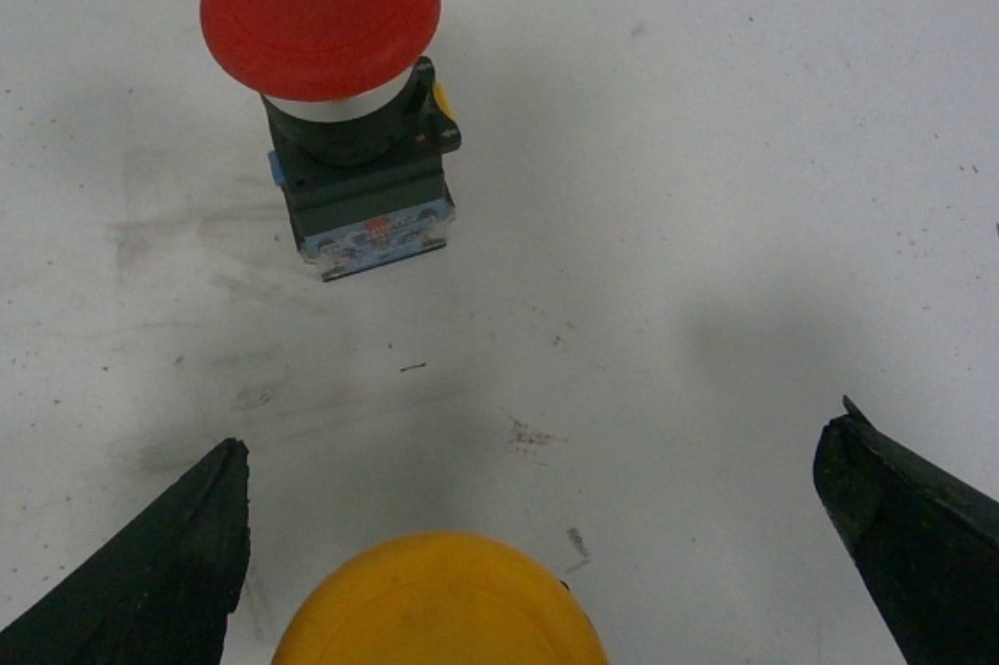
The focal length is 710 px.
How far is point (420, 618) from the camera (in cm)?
7.5
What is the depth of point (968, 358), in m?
0.164
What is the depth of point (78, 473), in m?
0.155
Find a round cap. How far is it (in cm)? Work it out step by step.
Location: (320, 0)
Edge pixels: (202, 6), (438, 6)
Size in the image = 438 - 202 = 236 px
Physical size: about 3.7 cm
Depth = focal length * physical size / size in the image = 710 * 3.7 / 236 = 11.1 cm
